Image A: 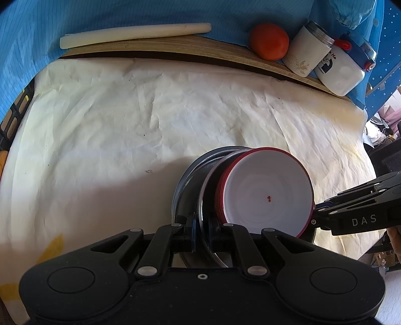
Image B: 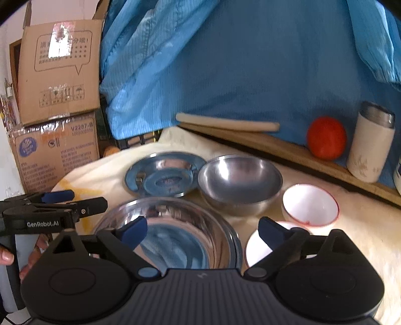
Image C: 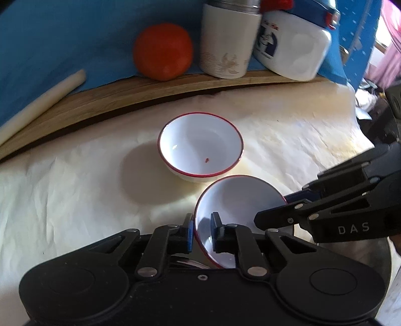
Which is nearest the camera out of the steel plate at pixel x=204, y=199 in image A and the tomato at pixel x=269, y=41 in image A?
steel plate
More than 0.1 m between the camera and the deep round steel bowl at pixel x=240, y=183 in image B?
yes
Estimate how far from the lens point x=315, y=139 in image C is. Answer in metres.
0.257
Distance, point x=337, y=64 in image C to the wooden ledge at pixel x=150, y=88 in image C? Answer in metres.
0.308
